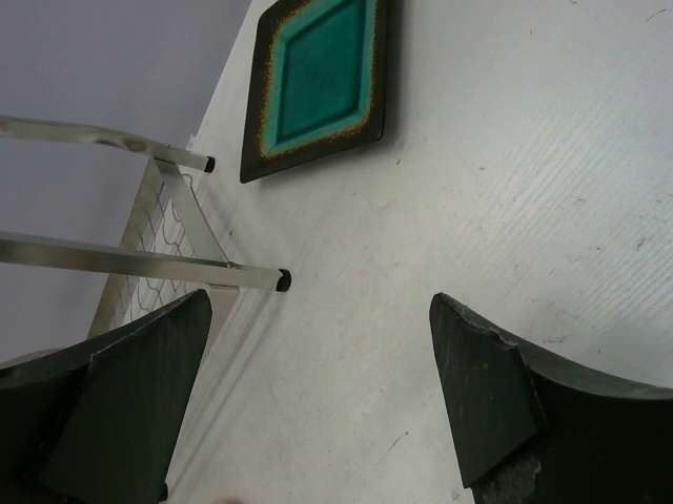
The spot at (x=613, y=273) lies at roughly 21 centimetres from the camera.
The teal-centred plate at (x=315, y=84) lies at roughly 40 centimetres from the camera.
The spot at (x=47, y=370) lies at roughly 8 centimetres from the camera.
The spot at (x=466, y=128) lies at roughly 28 centimetres from the camera.
